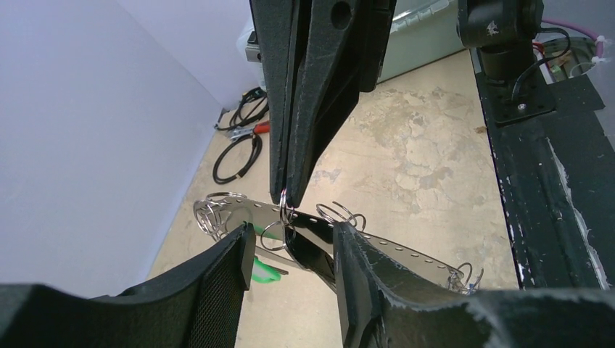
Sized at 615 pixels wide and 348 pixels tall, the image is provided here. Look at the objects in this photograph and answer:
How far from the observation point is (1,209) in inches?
21.47

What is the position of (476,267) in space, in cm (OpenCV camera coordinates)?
(18.5, 10.3, 34.9)

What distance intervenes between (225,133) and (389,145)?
1.740ft

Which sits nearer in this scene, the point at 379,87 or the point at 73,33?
the point at 379,87

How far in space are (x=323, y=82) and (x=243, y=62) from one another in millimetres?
849

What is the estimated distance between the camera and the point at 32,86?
2.025ft

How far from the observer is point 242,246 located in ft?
0.403

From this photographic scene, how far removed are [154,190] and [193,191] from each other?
95 mm

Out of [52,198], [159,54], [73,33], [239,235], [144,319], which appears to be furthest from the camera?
[159,54]

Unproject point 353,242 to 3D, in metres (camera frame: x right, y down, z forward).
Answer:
(0.015, 0.024, 0.115)

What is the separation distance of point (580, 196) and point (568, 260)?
7.2 cm

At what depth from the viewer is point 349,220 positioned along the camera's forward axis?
0.476 m

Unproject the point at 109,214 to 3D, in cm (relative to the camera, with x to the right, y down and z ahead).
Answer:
(-45.2, 8.3, 68.7)

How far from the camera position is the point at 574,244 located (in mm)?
309

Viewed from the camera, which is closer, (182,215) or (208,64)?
(182,215)

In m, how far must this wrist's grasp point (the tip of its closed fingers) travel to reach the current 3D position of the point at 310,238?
0.009

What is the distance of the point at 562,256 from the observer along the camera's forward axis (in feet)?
1.013

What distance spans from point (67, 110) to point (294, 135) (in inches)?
29.50

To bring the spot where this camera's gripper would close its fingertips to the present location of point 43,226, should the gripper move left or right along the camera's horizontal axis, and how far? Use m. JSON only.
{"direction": "left", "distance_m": 0.505}

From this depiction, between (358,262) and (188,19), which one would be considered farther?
(188,19)

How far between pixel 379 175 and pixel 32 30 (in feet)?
2.485

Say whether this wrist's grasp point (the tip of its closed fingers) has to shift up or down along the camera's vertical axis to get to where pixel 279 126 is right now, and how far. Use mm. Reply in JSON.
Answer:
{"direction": "up", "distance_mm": 45}

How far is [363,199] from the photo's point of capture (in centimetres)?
49.2

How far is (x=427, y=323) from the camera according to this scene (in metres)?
0.046

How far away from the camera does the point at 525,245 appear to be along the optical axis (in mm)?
333

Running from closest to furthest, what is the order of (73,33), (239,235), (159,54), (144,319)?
(144,319) → (239,235) → (73,33) → (159,54)

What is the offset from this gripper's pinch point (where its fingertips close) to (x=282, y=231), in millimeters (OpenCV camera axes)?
(-7, 3, 4)
